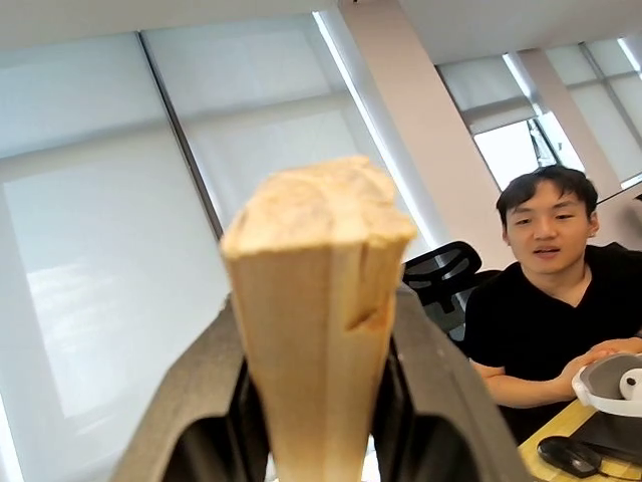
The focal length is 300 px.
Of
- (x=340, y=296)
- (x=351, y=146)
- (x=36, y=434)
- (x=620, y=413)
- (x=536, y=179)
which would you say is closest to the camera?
(x=340, y=296)

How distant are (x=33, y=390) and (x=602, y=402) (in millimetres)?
1742

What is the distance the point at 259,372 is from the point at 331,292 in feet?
0.075

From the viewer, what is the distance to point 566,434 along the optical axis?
0.581 metres

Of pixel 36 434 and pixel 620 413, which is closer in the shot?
pixel 620 413

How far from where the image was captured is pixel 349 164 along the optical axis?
0.075 meters

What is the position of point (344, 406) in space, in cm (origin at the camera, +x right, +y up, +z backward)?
(0.5, -3.1, -6.4)

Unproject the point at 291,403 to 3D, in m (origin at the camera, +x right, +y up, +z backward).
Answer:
(-0.006, -0.030, -0.063)

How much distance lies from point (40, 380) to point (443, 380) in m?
1.646

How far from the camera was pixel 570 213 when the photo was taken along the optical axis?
0.683 m

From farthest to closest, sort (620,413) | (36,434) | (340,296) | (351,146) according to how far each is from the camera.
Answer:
(351,146), (36,434), (620,413), (340,296)

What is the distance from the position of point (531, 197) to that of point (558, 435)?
0.496 m

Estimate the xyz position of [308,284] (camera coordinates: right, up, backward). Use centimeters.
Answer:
(-0.2, -0.5, -5.4)

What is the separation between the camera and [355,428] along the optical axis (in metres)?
0.067

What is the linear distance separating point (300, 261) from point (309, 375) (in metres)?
0.024

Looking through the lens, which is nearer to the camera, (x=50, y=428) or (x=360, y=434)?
(x=360, y=434)

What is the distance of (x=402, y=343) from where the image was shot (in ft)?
0.213

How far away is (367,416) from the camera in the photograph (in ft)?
0.218

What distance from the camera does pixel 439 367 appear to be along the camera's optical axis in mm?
61

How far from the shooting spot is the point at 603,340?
0.726 m

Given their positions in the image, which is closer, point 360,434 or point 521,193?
point 360,434

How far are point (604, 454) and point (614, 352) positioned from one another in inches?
10.09

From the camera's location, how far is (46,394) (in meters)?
1.173
